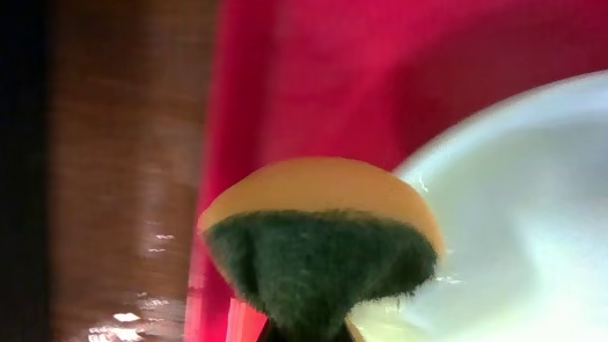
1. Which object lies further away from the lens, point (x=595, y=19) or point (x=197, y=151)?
Point (x=197, y=151).
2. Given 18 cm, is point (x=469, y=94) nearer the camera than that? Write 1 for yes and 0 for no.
1
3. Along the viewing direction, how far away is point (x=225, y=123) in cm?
Around 13.3 cm.
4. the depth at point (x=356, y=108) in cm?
Around 12.3 cm.
